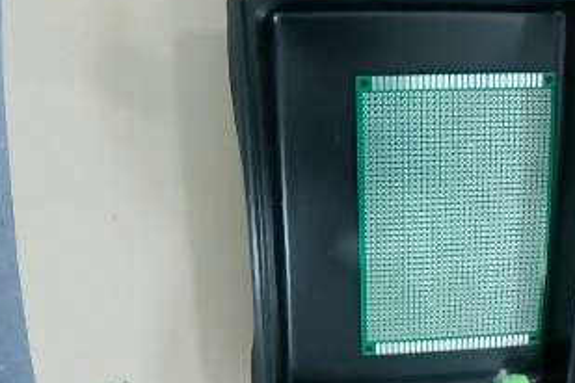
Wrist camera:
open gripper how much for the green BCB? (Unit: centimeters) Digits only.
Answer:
7.9
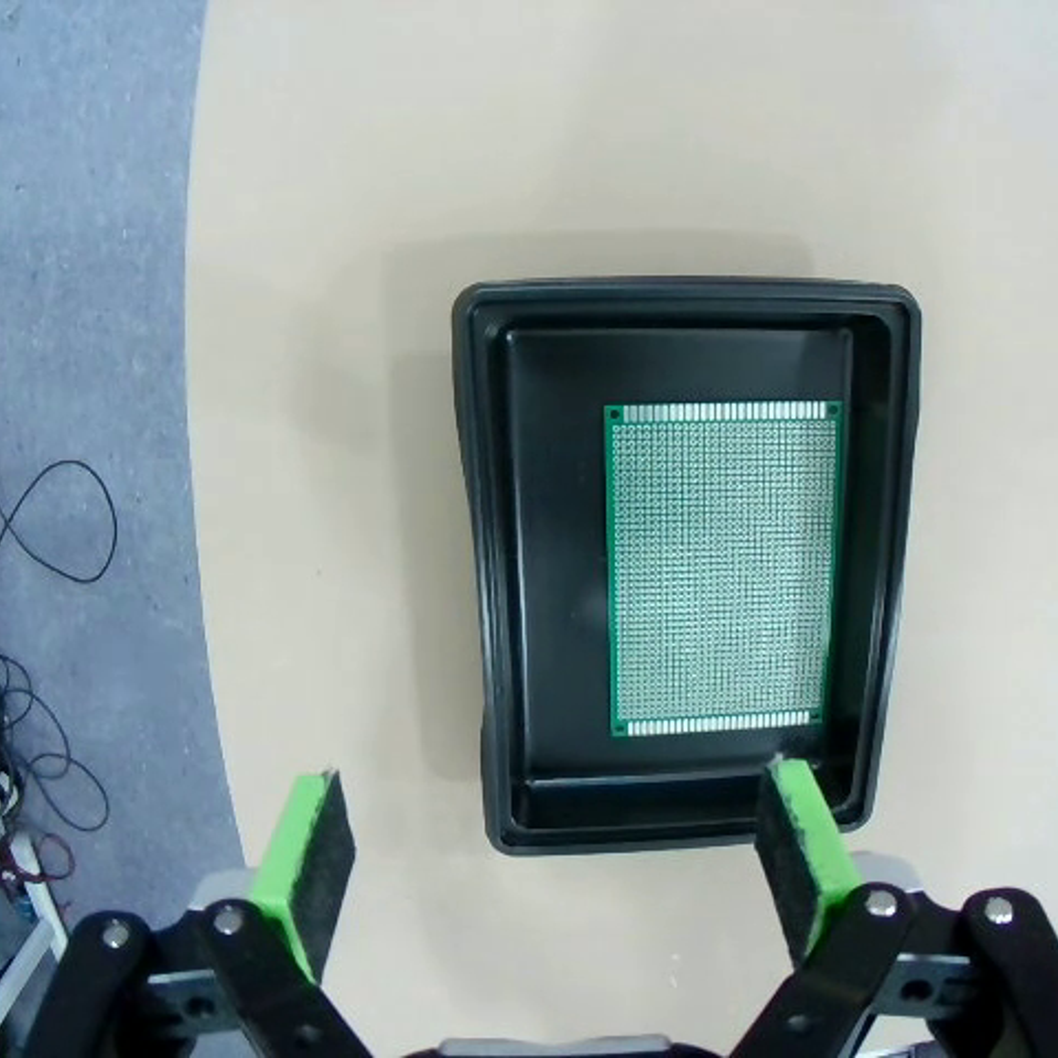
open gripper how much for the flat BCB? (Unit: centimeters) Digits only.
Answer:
7.9
